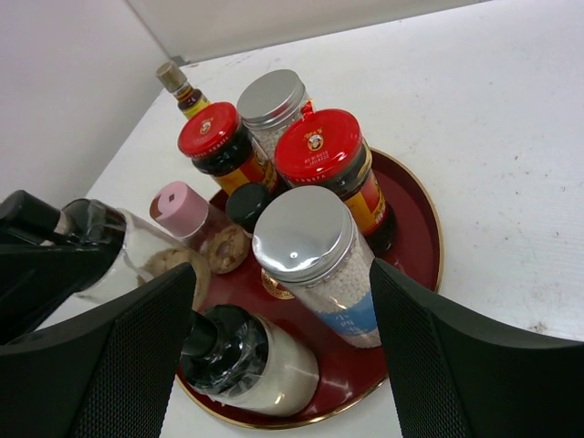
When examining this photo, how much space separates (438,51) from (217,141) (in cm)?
32.7

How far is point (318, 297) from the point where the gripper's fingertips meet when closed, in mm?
70

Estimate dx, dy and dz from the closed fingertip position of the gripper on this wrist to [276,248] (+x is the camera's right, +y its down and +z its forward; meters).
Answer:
(-0.004, -0.005, 0.048)

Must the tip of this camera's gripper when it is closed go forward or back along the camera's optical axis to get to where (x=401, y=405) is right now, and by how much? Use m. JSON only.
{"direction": "back", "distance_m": 0.041}

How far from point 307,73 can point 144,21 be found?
0.482 m

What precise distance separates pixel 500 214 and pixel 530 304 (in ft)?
0.268

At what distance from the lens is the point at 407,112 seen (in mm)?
425

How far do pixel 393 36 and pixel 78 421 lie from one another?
579 mm

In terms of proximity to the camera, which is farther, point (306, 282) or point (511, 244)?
point (511, 244)

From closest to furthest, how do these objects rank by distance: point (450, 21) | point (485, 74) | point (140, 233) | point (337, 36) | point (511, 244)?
point (140, 233) < point (511, 244) < point (485, 74) < point (450, 21) < point (337, 36)

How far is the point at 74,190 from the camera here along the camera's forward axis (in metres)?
0.718

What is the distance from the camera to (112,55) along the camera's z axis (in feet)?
2.473

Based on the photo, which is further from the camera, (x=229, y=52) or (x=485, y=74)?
(x=229, y=52)

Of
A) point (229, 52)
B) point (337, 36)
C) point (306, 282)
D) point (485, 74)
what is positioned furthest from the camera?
point (229, 52)

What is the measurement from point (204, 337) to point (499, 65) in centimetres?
42.3

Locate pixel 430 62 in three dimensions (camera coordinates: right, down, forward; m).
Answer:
(0.174, -0.204, 0.454)

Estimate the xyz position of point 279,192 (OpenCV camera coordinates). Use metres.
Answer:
(-0.015, -0.033, 0.394)

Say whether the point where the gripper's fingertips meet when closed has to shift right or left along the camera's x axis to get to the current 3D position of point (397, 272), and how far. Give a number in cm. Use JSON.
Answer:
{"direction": "right", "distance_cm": 4.1}

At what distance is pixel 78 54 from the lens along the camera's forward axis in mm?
697

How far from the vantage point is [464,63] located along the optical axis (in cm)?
42.7

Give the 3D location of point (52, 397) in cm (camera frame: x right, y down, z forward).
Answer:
(-4.2, 3.0, 6.1)

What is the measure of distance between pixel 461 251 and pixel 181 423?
30.2 centimetres

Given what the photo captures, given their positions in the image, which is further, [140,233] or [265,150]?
[265,150]

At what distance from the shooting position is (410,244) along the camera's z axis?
0.330 meters

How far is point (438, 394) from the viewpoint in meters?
0.080

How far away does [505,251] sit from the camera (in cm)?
29.3

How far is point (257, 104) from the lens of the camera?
0.288 metres
